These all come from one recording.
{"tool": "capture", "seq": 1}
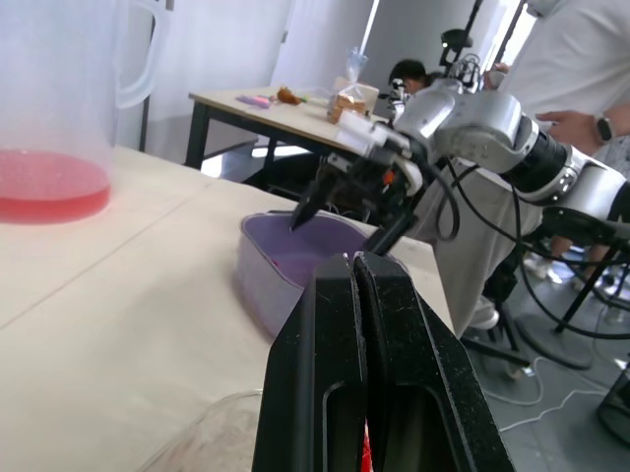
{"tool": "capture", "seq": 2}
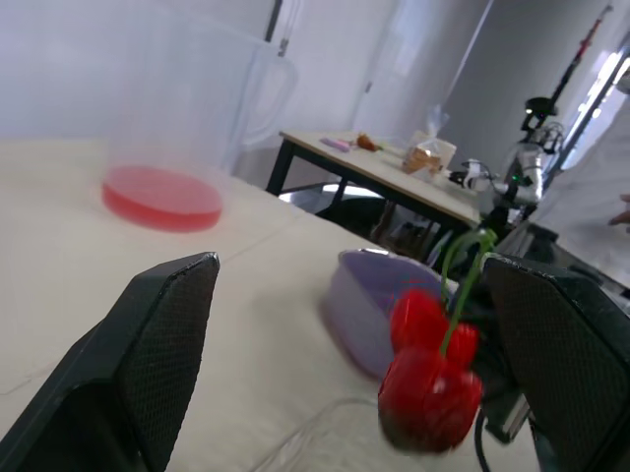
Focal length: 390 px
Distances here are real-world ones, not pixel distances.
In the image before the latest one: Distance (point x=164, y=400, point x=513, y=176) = 0.352 metres
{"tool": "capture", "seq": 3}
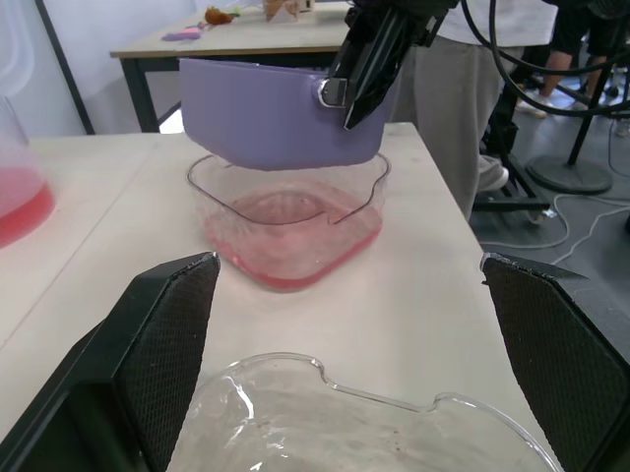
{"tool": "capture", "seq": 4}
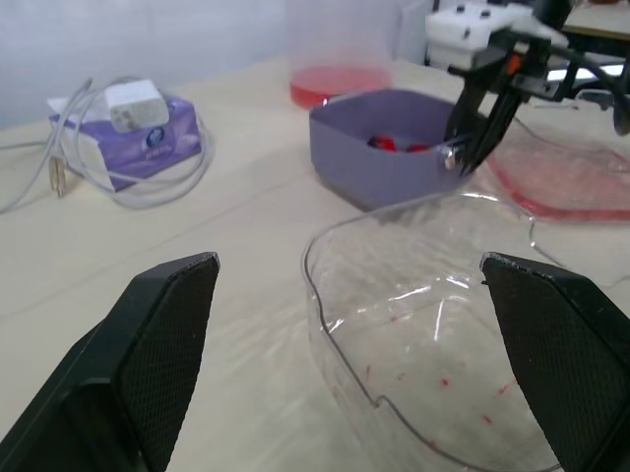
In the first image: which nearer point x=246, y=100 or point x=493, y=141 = Point x=493, y=141
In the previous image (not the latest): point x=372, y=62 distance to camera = 0.236 metres
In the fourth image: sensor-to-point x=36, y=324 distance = 0.261 metres
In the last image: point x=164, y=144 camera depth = 0.423 metres
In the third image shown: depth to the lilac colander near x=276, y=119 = 0.244 metres
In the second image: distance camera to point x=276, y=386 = 0.329 metres
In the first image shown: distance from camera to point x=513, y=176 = 0.362 metres
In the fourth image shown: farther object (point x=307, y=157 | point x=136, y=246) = Point x=307, y=157
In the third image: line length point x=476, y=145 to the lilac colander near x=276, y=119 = 0.860 metres
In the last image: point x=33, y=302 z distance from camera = 0.275 metres
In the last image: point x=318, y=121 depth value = 0.374 metres
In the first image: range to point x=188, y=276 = 0.406 metres
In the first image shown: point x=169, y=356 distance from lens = 0.309 metres
